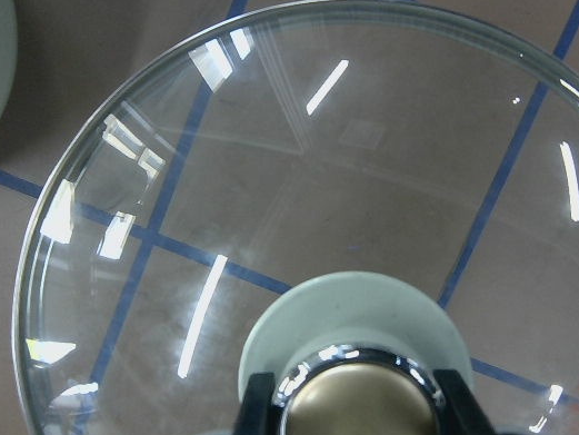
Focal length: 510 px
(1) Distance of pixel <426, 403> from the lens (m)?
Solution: ~0.126 m
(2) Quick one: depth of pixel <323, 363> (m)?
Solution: ~0.131 m
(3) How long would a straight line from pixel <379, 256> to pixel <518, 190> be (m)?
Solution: ~0.116 m
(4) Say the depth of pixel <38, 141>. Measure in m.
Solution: ~0.393 m
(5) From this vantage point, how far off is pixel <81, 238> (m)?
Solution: ~0.212 m
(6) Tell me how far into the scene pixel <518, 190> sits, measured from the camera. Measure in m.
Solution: ~0.378 m
